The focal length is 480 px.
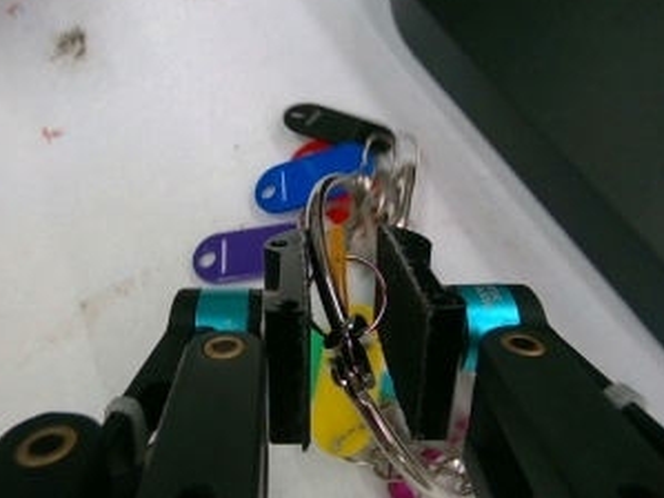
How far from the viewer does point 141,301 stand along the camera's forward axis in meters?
0.182

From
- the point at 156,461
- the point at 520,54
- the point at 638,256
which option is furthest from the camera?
the point at 520,54

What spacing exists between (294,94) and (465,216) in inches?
3.62

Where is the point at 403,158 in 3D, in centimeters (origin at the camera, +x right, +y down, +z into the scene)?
(2.8, -3.6, 19.6)

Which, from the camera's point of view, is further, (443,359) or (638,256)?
(638,256)

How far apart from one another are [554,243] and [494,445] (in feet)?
0.416

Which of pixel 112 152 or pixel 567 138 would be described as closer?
pixel 567 138

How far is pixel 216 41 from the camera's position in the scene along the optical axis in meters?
0.231

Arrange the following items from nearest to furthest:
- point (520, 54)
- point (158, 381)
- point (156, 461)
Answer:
point (156, 461)
point (158, 381)
point (520, 54)

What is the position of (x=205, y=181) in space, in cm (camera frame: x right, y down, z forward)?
(-5.4, -2.9, 20.1)

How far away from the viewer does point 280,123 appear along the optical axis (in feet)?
0.683

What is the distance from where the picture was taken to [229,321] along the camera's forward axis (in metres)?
0.078

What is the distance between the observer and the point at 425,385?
0.257 feet

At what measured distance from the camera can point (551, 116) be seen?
7.70 inches

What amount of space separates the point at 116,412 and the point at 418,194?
0.149 metres

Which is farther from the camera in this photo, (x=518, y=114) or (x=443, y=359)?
(x=518, y=114)

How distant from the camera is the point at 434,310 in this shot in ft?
0.246

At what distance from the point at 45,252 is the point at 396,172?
0.489 feet

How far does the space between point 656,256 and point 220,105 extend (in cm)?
17.2

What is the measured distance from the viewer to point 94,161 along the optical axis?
211mm

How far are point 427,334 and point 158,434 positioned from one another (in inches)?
1.66

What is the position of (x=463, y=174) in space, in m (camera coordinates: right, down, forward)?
(0.050, -0.029, 0.191)

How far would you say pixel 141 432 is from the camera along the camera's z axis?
0.062m
